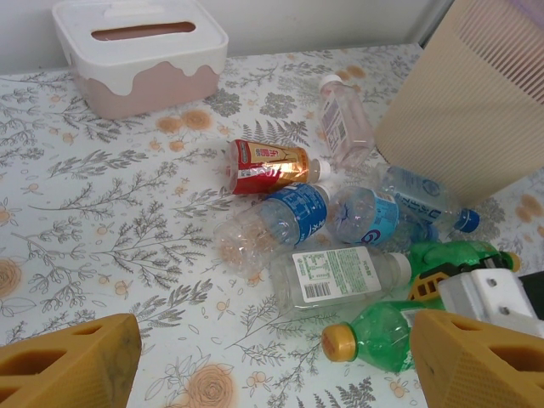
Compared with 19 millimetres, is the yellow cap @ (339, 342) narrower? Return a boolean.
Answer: False
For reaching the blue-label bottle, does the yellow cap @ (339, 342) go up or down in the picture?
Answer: Up.
